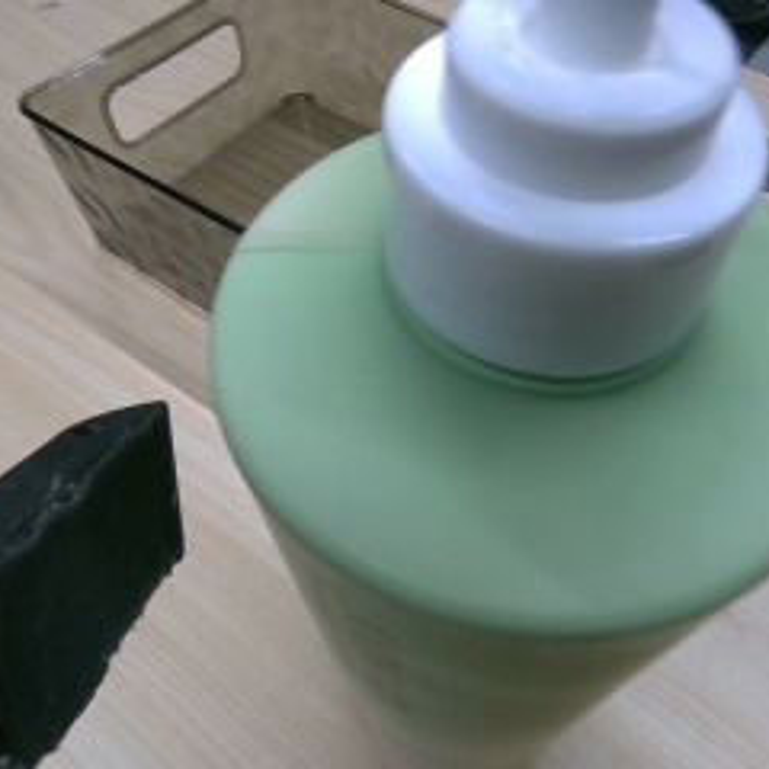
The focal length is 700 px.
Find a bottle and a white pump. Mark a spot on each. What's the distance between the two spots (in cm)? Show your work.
Bottle: pixel (536, 363), depth ≈ 7.2 cm
White pump: pixel (575, 129), depth ≈ 5.4 cm
Gap across the image ≈ 1.8 cm
Depth gap = 7.2 - 5.4 = 1.8 cm
Total distance = √(gap across the image² + depth gap²) = √(1.8² + 1.8²) = 2.5 cm
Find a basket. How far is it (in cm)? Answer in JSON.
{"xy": [177, 225], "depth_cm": 26.3}
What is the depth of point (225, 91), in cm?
36.1
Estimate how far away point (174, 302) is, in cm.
31.7
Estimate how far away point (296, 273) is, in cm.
8.6
